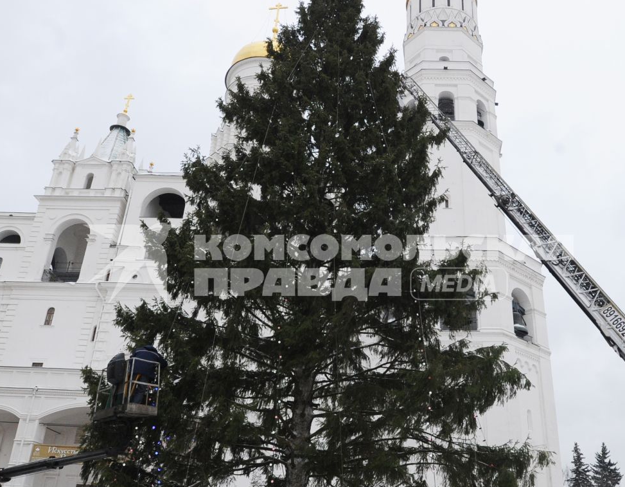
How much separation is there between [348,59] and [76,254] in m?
30.2

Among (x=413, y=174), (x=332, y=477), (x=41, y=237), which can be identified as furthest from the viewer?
(x=41, y=237)

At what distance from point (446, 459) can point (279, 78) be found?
862 cm

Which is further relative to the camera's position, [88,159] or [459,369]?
[88,159]

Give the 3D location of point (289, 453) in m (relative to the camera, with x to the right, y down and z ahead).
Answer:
(-0.42, 3.81, 11.83)

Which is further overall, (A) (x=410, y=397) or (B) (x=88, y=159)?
(B) (x=88, y=159)

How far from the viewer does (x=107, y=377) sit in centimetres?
1143

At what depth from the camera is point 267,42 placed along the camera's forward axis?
632 inches

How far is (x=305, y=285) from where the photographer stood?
41.4ft

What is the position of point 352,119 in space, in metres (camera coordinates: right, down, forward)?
(0.88, -2.71, 14.49)

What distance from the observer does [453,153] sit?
1379 inches

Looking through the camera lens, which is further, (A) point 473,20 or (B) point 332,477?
(A) point 473,20

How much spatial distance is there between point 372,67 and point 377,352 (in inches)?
250

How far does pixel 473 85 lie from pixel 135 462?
31.9 meters

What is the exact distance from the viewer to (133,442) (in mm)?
11482

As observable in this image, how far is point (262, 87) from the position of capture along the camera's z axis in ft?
48.6

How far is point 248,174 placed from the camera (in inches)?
534

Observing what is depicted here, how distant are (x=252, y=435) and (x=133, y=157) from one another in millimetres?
31697

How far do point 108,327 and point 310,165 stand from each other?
74.9ft

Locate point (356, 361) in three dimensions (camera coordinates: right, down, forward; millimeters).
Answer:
(851, 2260, 12515)

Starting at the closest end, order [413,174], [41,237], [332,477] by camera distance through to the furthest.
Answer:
[332,477] < [413,174] < [41,237]

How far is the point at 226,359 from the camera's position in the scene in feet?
39.9

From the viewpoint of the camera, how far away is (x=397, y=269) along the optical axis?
12.2m
